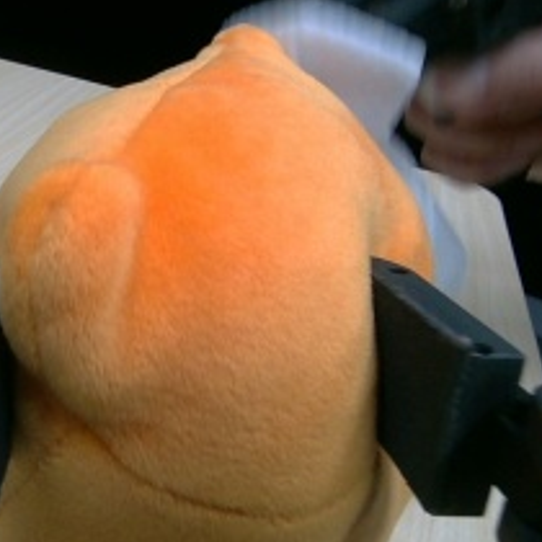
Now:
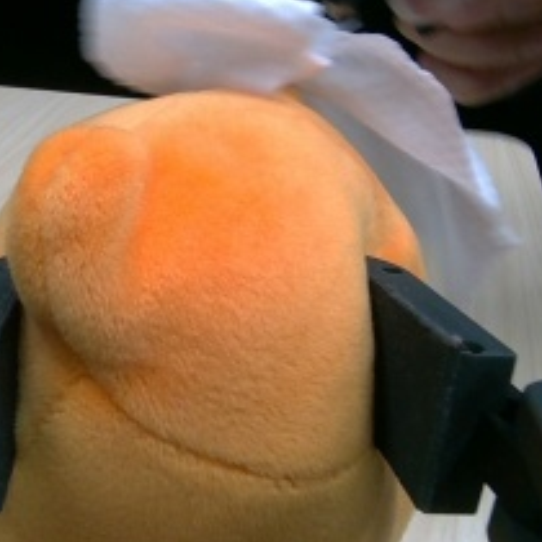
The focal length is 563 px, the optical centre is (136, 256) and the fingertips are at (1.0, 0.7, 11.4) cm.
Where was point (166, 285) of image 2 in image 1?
[320, 258]
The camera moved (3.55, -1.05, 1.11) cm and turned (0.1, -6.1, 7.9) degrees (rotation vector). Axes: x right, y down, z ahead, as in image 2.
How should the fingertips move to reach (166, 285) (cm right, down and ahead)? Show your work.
Match in image 1: (320, 258)
Lens distortion: small
Corrected for the turn = (320, 258) rotated by (-0.1, 6.1, -7.9) degrees = (387, 228)
Shift in x = 387 − 166 = 221 px
Pixels from centre = 387 − 136 = 251 px
Depth = (focal length × move right − pixels from centre × move ahead) ÷ shift = (563 × 3.55 − 251 × 1.11) ÷ 221 = (1998.65 − 278.61) ÷ 221 = 1720.04 ÷ 221 = 7.8 cm
Right of the camera = (x − centre x) × depth ÷ focal length = (166 − 136) × 7.8 ÷ 563 = 0.4 cm
Down from the camera = (y − centre y) × depth ÷ focal length = (285 − 256) × 7.8 ÷ 563 = 0.4 cm
From the fingertips = (right, down, depth) − fingertips = (0.4, 0.4, 7.8) − (1.0, 0.7, 11.4) = (-0.6, -0.3, -3.6) cm
Would closing now pinch that exact spot? maybe
